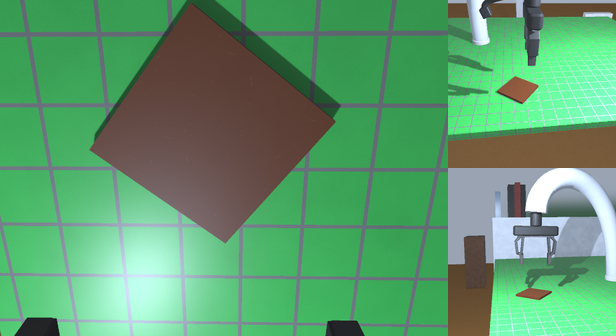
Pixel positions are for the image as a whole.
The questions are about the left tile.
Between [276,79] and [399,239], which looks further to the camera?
[399,239]

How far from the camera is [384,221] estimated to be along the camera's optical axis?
0.876ft

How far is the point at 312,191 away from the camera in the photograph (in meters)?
0.261

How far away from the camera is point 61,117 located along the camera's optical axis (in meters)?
0.247

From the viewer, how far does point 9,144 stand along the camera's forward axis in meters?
0.254

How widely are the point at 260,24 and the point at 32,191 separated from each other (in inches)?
6.96

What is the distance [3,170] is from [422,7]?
0.265 m

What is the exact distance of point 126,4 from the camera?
0.733ft

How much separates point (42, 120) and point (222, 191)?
0.117m

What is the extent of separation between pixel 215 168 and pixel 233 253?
0.215ft

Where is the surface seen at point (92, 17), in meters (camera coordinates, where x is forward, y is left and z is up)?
(0.226, 0.072, 0.083)

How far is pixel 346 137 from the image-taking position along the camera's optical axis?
247 mm

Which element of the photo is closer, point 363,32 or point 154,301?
point 363,32

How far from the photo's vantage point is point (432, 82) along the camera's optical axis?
234 mm

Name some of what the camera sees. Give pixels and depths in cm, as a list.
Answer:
- tile (210, 127): 23.9 cm

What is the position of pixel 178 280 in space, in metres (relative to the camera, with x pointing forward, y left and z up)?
(0.288, 0.032, -0.079)

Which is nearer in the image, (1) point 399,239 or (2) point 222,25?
(2) point 222,25

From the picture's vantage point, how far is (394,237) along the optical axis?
10.67 inches
